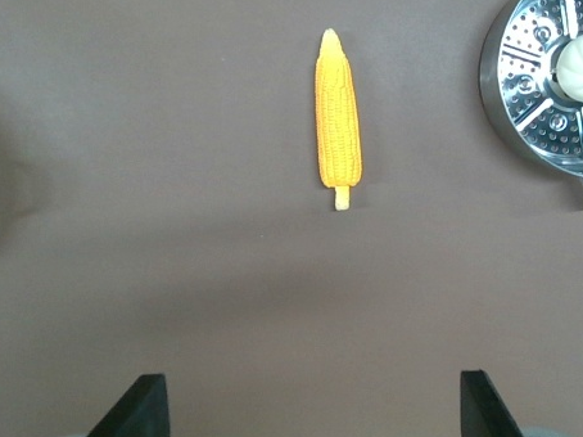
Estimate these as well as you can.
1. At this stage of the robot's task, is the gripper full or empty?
Empty
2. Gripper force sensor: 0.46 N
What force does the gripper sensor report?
0.46 N
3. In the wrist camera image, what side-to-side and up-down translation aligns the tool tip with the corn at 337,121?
0.002 m to the right / 0.100 m up
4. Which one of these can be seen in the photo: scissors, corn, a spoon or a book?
Corn
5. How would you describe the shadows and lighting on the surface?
Soft, diffuse shadows in dim light
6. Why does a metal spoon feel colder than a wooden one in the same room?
Metal conducts heat away from your hand faster than wood does.
